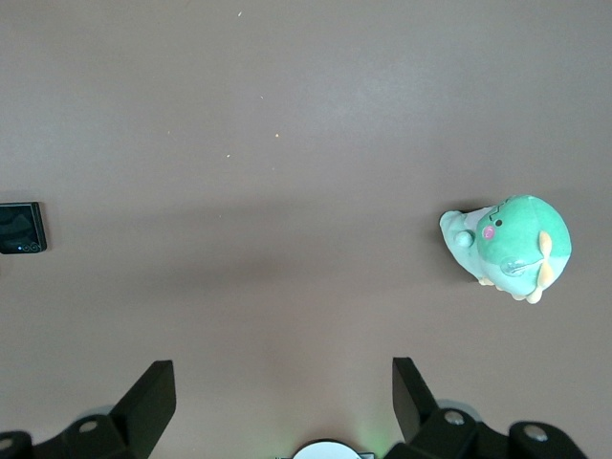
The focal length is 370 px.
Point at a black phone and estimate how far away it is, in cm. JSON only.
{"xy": [22, 231], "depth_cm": 59.7}
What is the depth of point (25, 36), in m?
0.541
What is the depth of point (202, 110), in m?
0.561
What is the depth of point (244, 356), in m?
0.661
